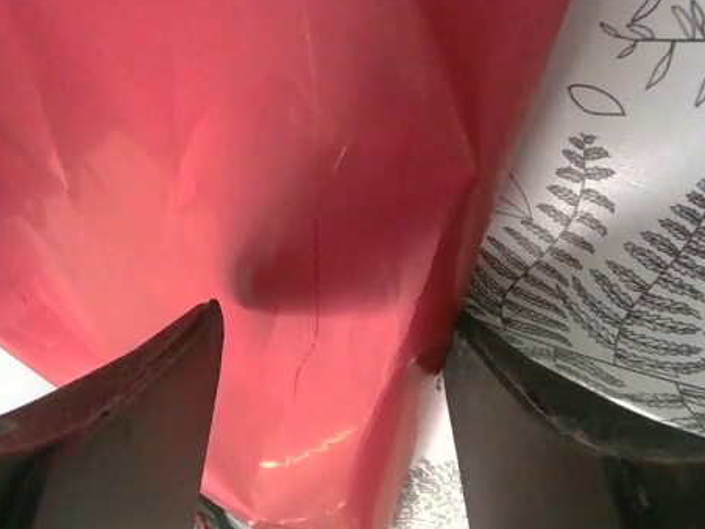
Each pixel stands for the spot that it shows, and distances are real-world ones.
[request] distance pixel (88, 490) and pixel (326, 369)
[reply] My estimate is 4.0 inches.
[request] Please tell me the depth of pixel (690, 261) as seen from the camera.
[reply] I'd estimate 3.9 inches.
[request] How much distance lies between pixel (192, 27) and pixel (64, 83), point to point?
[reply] I get 2.2 inches.
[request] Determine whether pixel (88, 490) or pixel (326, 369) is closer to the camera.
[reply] Looks like pixel (88, 490).
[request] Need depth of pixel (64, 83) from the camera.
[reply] It's 6.4 inches away.
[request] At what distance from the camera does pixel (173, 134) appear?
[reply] It's roughly 5.8 inches from the lens.
